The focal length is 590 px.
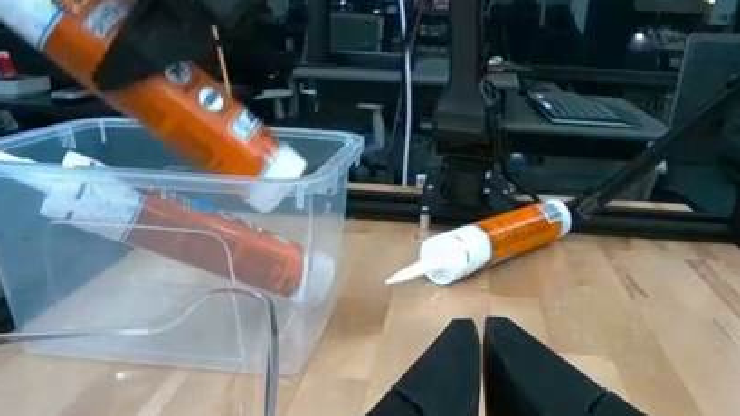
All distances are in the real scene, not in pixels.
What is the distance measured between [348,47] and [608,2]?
203.1 cm

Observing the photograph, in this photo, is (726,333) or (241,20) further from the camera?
(726,333)

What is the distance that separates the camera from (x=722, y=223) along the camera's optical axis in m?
0.765

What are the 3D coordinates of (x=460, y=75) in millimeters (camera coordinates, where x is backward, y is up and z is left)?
(-679, 153, -106)

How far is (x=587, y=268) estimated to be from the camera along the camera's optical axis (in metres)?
0.641

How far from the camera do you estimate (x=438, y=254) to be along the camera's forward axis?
1.883ft

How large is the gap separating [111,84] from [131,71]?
0.049 ft

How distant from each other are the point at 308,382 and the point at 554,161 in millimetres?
931

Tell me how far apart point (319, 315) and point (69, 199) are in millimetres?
190

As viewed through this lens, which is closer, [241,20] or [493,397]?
[493,397]

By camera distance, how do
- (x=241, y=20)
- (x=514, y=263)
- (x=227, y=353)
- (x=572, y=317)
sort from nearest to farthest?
(x=241, y=20) < (x=227, y=353) < (x=572, y=317) < (x=514, y=263)

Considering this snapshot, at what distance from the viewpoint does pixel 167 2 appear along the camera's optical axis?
354mm

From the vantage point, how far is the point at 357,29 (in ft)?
4.781

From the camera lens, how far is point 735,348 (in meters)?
0.478

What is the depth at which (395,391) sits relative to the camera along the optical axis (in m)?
0.073

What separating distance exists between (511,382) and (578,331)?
46.1 centimetres

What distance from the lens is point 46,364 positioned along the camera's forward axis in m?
0.439

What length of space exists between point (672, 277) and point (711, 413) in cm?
26.5

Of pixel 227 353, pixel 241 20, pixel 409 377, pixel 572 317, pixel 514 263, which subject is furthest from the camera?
pixel 514 263

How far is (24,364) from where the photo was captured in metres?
0.439

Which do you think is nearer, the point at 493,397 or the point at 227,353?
the point at 493,397

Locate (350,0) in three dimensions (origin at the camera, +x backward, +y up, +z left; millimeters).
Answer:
(-1405, 481, 42)

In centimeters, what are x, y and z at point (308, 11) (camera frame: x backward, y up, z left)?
(-132.5, 42.7, 13.0)
